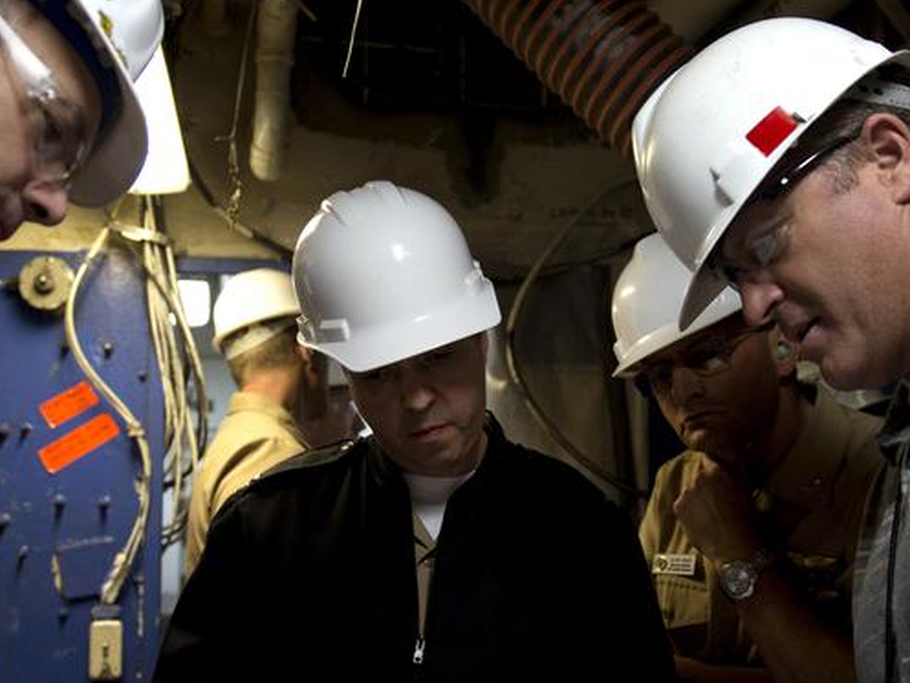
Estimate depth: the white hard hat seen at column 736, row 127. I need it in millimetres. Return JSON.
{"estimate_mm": 946}

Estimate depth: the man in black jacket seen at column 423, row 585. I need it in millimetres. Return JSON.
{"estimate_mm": 1292}

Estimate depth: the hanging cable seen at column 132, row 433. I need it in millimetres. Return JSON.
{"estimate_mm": 2005}

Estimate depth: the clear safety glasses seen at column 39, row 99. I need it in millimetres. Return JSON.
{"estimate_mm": 784}

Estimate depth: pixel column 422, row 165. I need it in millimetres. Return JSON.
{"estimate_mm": 2311}

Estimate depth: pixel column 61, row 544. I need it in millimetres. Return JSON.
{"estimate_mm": 1960}

